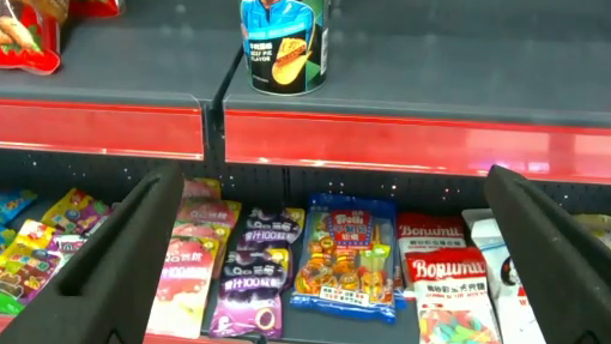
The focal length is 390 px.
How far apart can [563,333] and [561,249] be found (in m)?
0.019

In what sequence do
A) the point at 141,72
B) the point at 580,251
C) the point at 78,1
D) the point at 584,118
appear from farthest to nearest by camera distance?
the point at 78,1 > the point at 141,72 > the point at 584,118 > the point at 580,251

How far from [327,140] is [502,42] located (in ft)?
0.720

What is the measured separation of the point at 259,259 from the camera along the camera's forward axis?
0.657 m

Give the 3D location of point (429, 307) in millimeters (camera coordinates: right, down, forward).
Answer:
(189, 207, 583)

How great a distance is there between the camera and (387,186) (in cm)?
72.8

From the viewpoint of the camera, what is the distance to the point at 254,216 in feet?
2.392

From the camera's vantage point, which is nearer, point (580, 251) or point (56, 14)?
point (580, 251)

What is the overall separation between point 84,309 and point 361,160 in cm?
23.8

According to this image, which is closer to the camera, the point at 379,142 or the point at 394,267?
the point at 379,142

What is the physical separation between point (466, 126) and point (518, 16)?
0.770ft

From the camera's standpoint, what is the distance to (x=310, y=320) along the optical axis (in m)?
0.587

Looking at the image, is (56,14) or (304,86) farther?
(56,14)

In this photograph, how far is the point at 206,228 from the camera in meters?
0.693

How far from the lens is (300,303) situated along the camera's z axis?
1.930 feet

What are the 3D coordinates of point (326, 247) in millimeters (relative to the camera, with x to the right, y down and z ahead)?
(35, 128, 652)

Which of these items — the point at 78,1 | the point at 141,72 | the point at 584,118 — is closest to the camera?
the point at 584,118

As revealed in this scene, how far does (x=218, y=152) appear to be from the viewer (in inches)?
12.33

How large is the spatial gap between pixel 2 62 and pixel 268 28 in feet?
0.833

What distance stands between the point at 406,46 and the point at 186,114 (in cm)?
21.4

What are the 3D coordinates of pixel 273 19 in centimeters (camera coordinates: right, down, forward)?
(-2.2, -10.4, 27.4)

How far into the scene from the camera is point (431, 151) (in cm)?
28.9

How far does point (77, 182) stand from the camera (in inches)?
31.67
